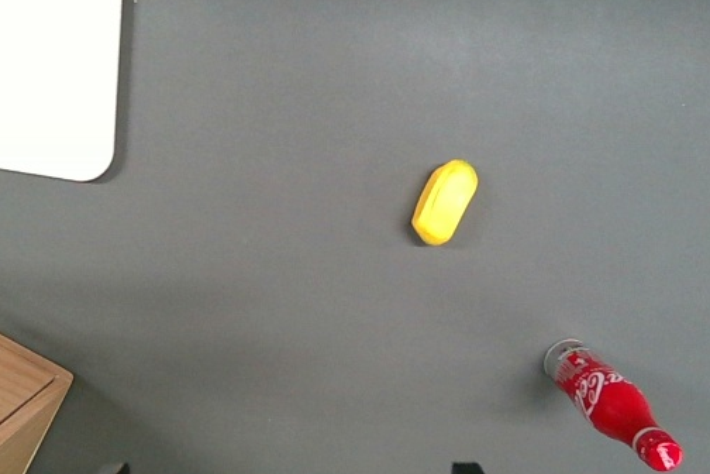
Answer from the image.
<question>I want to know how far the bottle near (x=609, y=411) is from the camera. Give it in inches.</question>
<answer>The bottle near (x=609, y=411) appears at a camera distance of 18.2 in.</answer>
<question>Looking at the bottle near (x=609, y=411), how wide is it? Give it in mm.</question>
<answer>The real-world width of the bottle near (x=609, y=411) is close to 53 mm.</answer>
